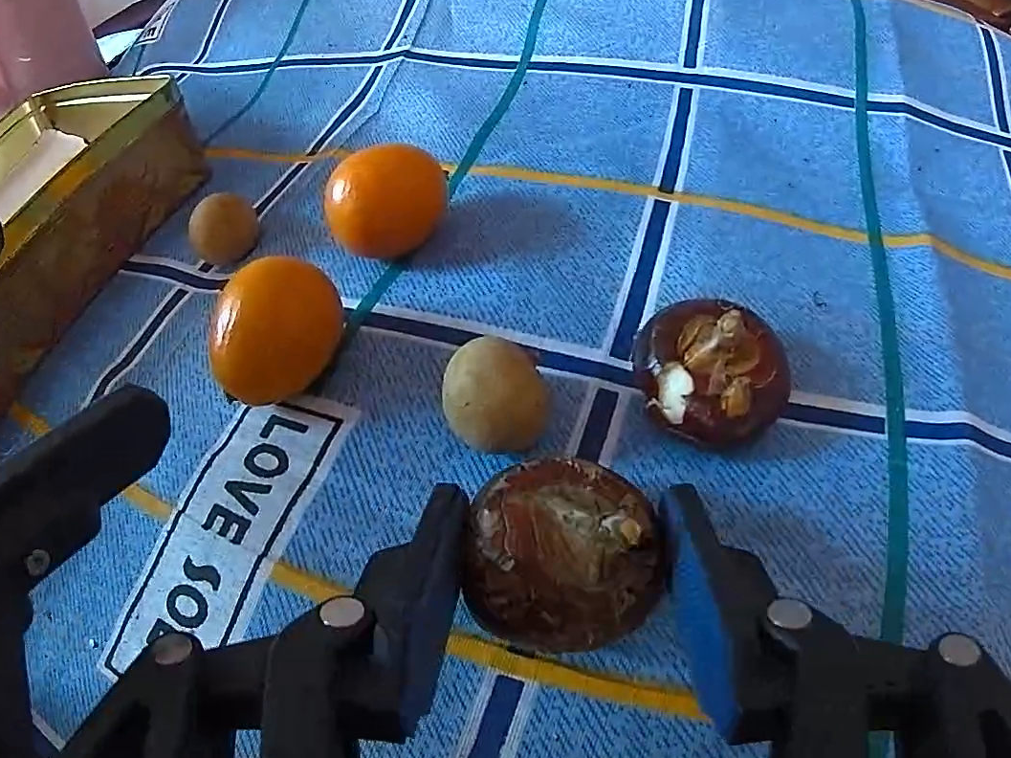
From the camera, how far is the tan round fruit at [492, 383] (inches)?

5

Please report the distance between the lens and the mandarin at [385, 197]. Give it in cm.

17

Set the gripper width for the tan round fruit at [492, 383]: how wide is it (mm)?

24

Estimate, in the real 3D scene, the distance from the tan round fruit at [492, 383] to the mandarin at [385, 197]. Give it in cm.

8

